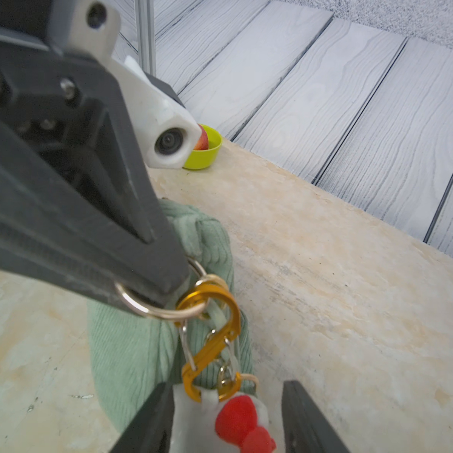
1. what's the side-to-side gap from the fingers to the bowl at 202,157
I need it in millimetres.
Best guess: 47 mm to the left.
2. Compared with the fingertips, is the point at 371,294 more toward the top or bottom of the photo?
The point at 371,294 is nearer the top of the photo than the fingertips.
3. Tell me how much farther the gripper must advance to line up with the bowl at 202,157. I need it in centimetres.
About 38.9 cm, forward only.
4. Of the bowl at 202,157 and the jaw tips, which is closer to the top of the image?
The bowl at 202,157 is nearer the top of the image than the jaw tips.
